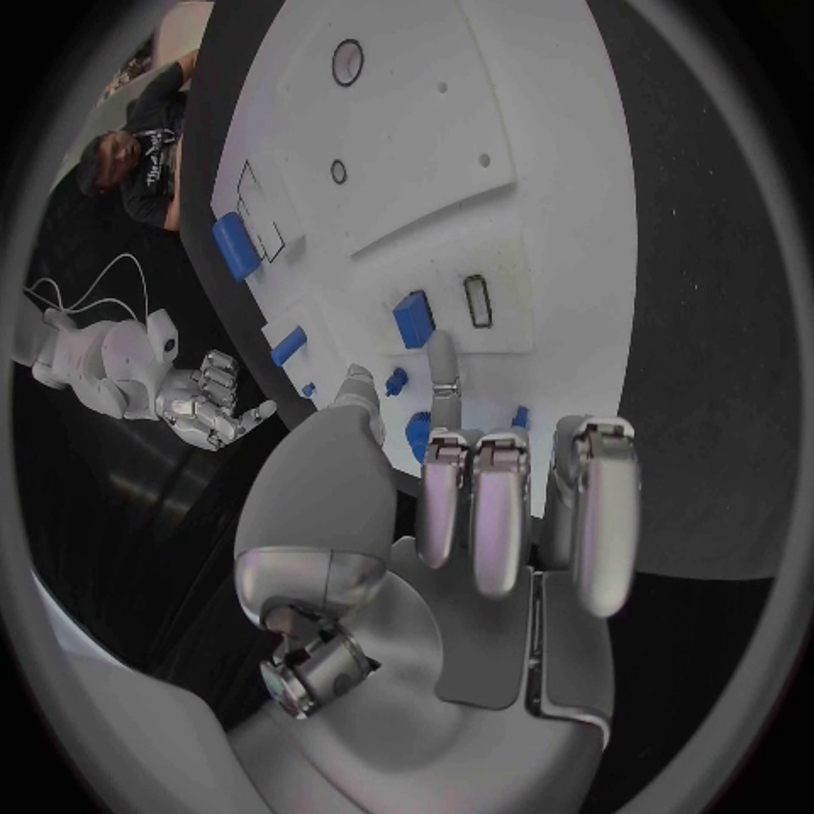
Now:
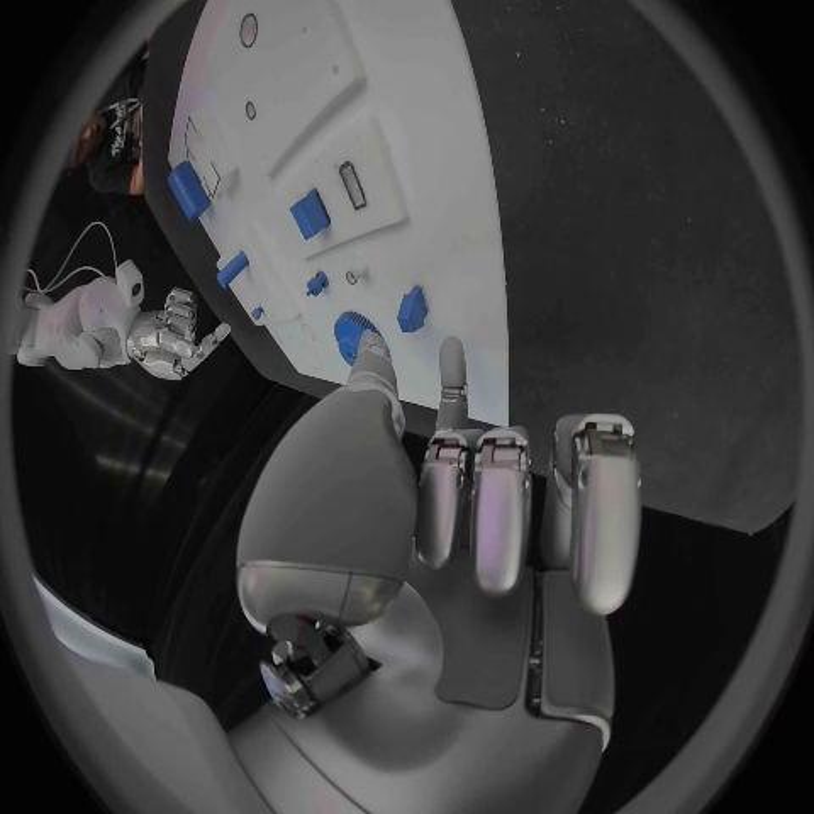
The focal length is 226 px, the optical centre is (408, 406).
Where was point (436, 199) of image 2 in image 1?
[569, 335]
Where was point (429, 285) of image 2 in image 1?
[536, 408]
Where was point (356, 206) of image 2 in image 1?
[477, 323]
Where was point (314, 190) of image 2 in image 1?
[421, 292]
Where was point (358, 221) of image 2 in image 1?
[474, 339]
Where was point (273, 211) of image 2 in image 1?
[351, 295]
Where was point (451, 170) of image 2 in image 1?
[592, 311]
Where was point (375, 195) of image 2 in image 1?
[504, 320]
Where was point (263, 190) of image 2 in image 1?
[338, 269]
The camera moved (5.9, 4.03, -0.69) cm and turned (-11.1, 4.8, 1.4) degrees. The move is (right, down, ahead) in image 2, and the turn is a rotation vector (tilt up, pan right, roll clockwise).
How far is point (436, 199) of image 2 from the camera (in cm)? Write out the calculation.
Same point in image 1: (569, 335)
Lens distortion: too large to triangulate
Depth by eye ≈ 10.4 cm
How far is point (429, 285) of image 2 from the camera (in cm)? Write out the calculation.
Same point in image 1: (536, 408)
Lens distortion: too large to triangulate
Depth by eye ≈ 14.7 cm
